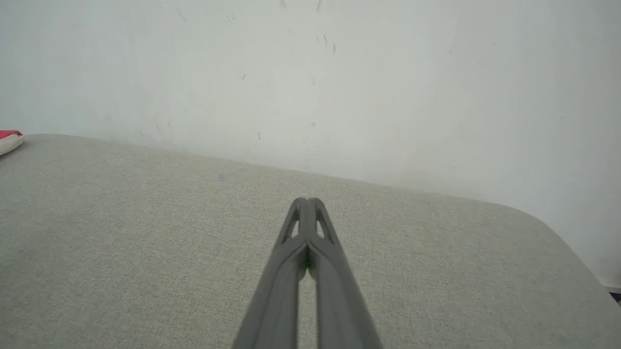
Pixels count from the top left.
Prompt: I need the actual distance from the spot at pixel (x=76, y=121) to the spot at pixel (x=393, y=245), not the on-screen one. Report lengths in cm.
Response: 87.6 centimetres

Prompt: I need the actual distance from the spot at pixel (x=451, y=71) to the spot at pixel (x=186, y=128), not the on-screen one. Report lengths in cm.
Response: 58.4 centimetres

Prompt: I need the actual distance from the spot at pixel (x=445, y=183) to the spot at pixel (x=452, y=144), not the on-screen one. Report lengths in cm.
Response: 9.2 centimetres

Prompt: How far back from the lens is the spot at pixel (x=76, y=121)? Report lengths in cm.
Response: 68.4 centimetres

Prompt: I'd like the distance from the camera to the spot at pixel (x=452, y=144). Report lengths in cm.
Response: 50.9 centimetres

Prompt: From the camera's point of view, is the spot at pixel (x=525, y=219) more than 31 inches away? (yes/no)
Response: no

